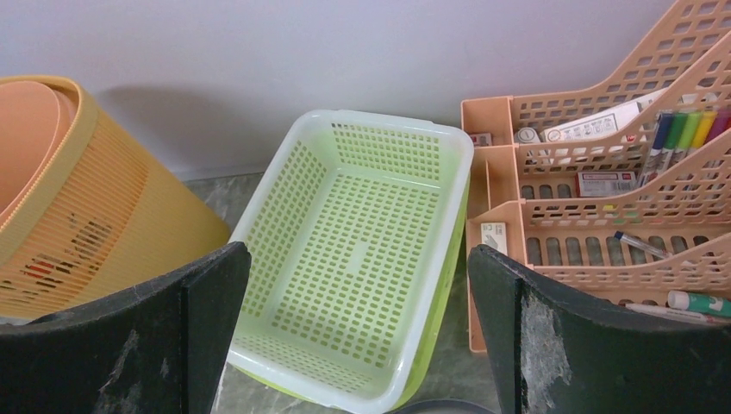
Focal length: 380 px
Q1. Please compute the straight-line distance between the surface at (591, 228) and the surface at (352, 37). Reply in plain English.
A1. Roughly 386 millimeters.

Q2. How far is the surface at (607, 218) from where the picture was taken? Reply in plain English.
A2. About 455 millimeters from the camera.

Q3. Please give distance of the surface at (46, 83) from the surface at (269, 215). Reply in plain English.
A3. It comes to 275 millimeters.

